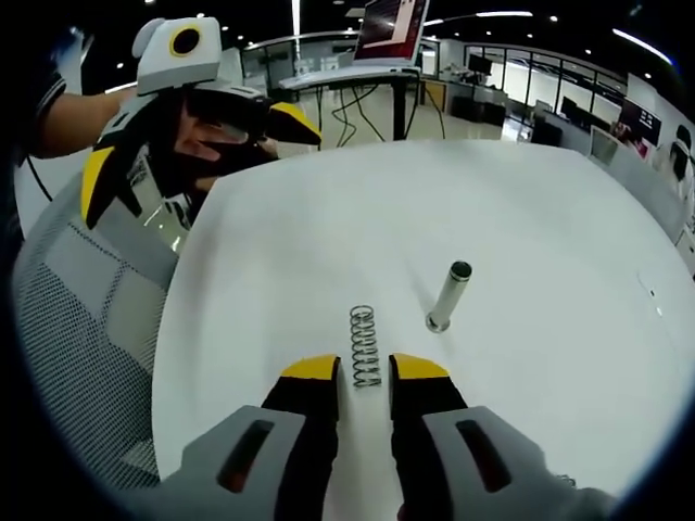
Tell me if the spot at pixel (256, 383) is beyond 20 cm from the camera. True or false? False.
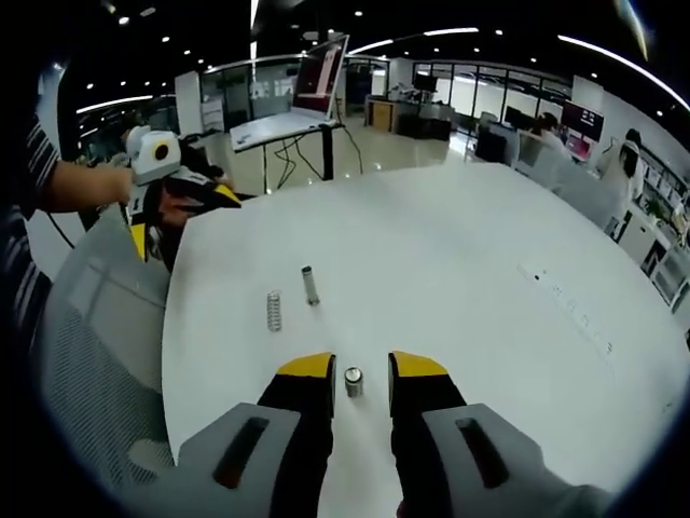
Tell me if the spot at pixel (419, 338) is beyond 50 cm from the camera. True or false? False.
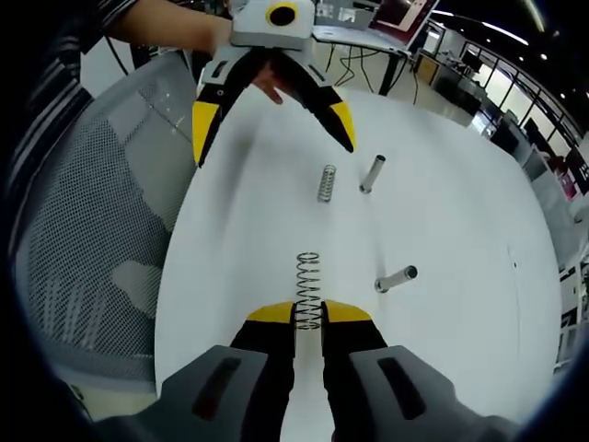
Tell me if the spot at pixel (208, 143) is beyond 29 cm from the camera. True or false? False.
